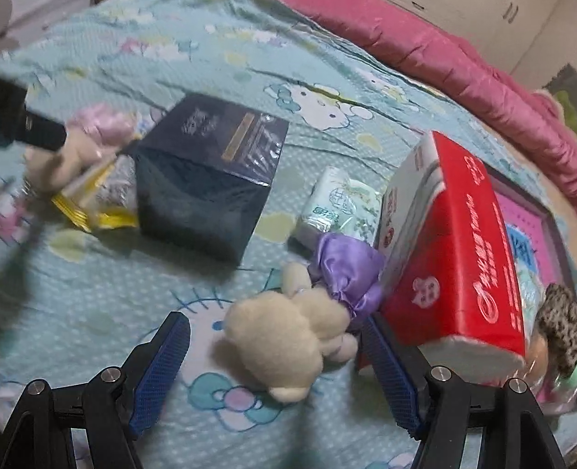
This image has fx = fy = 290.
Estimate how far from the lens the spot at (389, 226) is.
Measured from the camera, the spot at (389, 226) is 21.0 centimetres away.
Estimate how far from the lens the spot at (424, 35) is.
Measured from the camera, the spot at (424, 35) is 47.1 centimetres away.
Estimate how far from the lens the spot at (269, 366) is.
Measured from the camera, the spot at (269, 366) is 12.7 centimetres away.
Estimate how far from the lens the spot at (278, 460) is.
Measured from the camera, the spot at (278, 460) is 12.3 centimetres away.
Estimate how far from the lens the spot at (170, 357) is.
Measured from the camera, the spot at (170, 357) is 9.3 centimetres away.
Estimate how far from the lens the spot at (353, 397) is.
Measured from the camera, the spot at (353, 397) is 15.2 centimetres away.
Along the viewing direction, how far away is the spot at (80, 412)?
The distance between the lens and the spot at (80, 412) is 5.4 centimetres.
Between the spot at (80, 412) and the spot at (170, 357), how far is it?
The distance separating the spot at (170, 357) and the spot at (80, 412) is roughly 4.3 centimetres.
